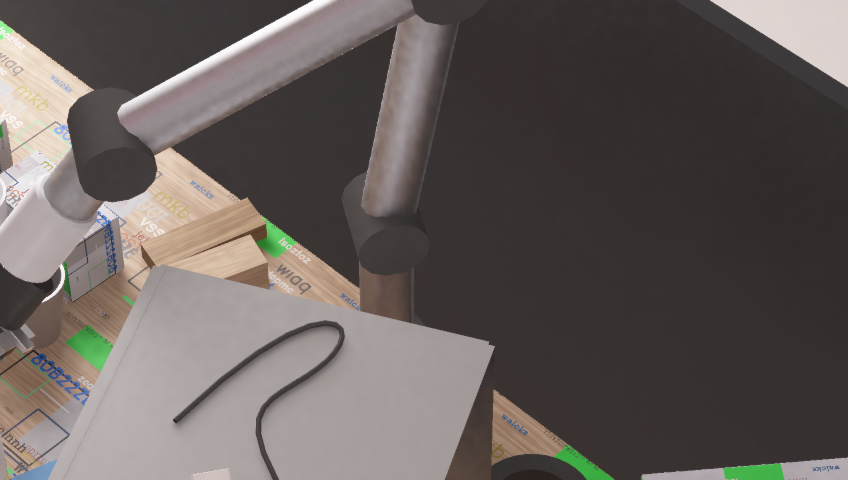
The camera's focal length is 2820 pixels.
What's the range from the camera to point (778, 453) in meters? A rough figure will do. 2.6
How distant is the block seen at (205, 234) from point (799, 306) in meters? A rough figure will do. 0.6
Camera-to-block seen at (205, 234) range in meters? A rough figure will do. 2.7
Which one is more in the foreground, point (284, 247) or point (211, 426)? point (211, 426)
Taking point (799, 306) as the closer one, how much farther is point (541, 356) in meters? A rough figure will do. 0.4
